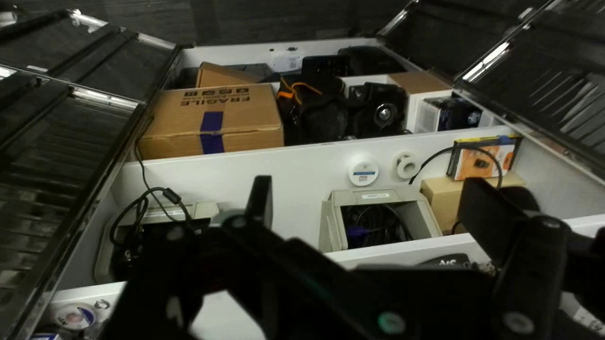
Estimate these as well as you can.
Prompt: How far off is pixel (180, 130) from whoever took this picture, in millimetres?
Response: 798 mm

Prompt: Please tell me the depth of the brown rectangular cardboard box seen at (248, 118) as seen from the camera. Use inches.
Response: 33.4 in

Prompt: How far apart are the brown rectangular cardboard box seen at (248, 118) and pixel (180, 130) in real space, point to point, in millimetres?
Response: 160 mm

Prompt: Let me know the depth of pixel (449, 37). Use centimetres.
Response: 112.3 cm

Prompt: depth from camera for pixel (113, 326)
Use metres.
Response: 0.074 m

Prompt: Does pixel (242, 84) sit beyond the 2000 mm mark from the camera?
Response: nope

